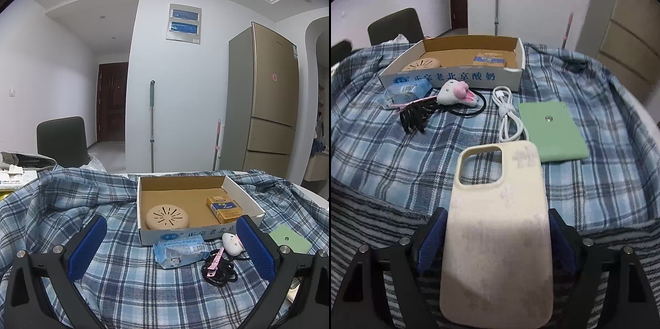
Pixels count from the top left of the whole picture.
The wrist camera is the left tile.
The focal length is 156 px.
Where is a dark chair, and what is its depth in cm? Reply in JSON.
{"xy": [62, 141], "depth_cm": 78.9}
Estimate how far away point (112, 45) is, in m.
2.485
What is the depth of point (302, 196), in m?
0.316
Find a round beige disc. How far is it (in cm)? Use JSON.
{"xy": [166, 217], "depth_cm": 28.3}
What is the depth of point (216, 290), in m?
0.156
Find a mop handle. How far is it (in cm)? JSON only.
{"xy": [151, 126], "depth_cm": 135.9}
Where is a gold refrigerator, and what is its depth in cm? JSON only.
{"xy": [268, 101], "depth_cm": 90.0}
